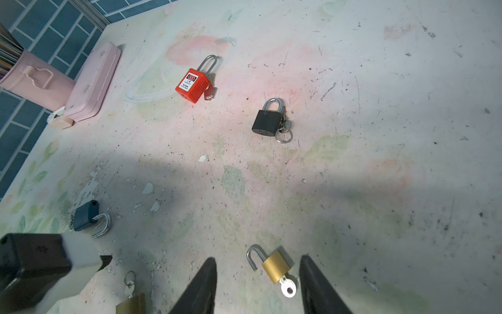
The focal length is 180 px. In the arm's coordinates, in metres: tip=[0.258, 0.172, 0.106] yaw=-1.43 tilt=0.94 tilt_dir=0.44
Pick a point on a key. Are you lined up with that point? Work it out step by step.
Key: at (287, 290)
Going straight down, the gripper lands at: (288, 257)
Error right in the picture ~ -0.003 m
Error up in the picture ~ -0.026 m
Picture right, in the arm's axes = (cos(yaw), sin(yaw)) = (cos(-1.43), sin(-1.43)) = (0.140, -0.990)
Picture up, in the arm's axes = (-sin(yaw), cos(yaw)) = (0.990, 0.140)
Move = error right * picture right + error up * picture up = -0.003 * (0.140, -0.990) + (-0.026) * (0.990, 0.140) = (-0.026, -0.001) m
Target = tip + move = (0.258, 0.172) + (-0.026, -0.001) = (0.232, 0.171) m
Distance to move = sqrt((-0.026)**2 + (-0.001)**2) = 0.026 m
Lined up (within 0.02 m)? 0.026 >= 0.02, so no
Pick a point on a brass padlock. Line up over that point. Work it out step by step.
Brass padlock: at (275, 268)
Going straight down, the gripper lands at: (288, 257)
Error right in the picture ~ -0.010 m
Error up in the picture ~ -0.009 m
Picture right, in the arm's axes = (cos(yaw), sin(yaw)) = (cos(-1.43), sin(-1.43)) = (0.140, -0.990)
Picture up, in the arm's axes = (-sin(yaw), cos(yaw)) = (0.990, 0.140)
Move = error right * picture right + error up * picture up = -0.010 * (0.140, -0.990) + (-0.009) * (0.990, 0.140) = (-0.010, 0.009) m
Target = tip + move = (0.258, 0.172) + (-0.010, 0.009) = (0.248, 0.181) m
Distance to move = sqrt((-0.010)**2 + 0.009**2) = 0.013 m
Lined up before moving (within 0.02 m)? 0.013 < 0.02, so yes
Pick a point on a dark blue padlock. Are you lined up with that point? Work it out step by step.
Dark blue padlock: at (86, 216)
Going straight down, the gripper lands at: (288, 257)
Error right in the picture ~ -0.314 m
Error up in the picture ~ 0.053 m
Picture right, in the arm's axes = (cos(yaw), sin(yaw)) = (cos(-1.43), sin(-1.43)) = (0.140, -0.990)
Picture up, in the arm's axes = (-sin(yaw), cos(yaw)) = (0.990, 0.140)
Move = error right * picture right + error up * picture up = -0.314 * (0.140, -0.990) + 0.053 * (0.990, 0.140) = (0.009, 0.318) m
Target = tip + move = (0.258, 0.172) + (0.009, 0.318) = (0.267, 0.490) m
Distance to move = sqrt(0.009**2 + 0.318**2) = 0.318 m
Lined up (within 0.02 m)? 0.318 >= 0.02, so no
